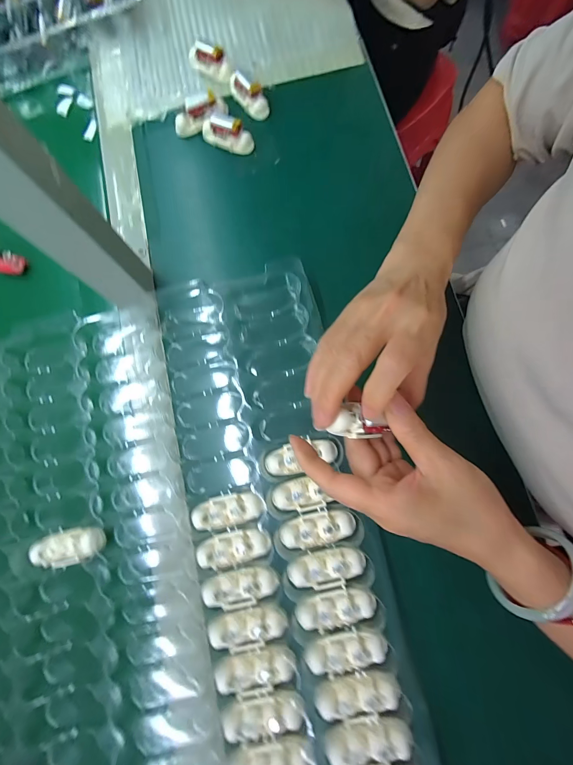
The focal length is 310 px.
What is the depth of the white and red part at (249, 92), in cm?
36.3
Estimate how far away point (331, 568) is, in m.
0.256
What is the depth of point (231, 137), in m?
0.344
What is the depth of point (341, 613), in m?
0.250
